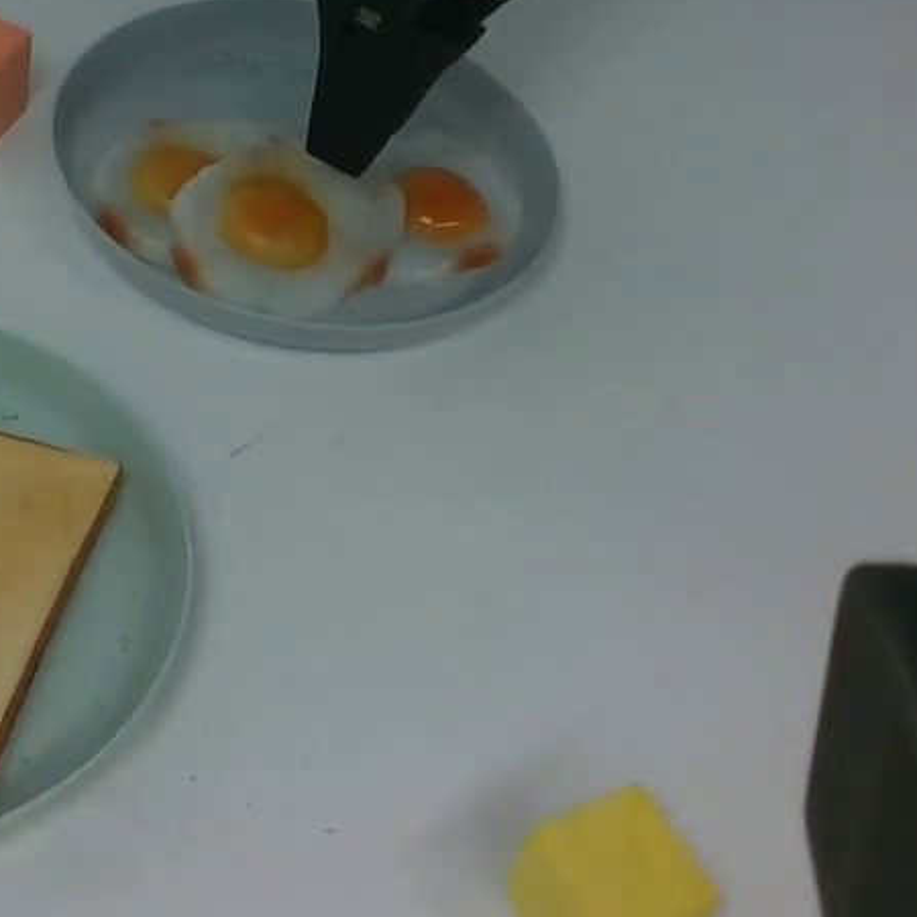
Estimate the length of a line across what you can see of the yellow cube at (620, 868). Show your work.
Real size ~ 4.8 cm
Edges: (510, 868), (708, 868)
Size in pixels = 708 - 510 = 198 px
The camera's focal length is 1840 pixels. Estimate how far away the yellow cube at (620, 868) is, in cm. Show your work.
Depth = focal length * real size / size in pixels = 1840 * 4.8 / 198 = 44.6 cm
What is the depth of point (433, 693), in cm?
52.2
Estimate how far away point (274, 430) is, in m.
0.588
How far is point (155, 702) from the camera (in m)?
0.505
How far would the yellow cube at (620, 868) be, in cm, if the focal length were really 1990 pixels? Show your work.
Depth = focal length * real size / size in pixels = 1990 * 4.8 / 198 = 48.2 cm
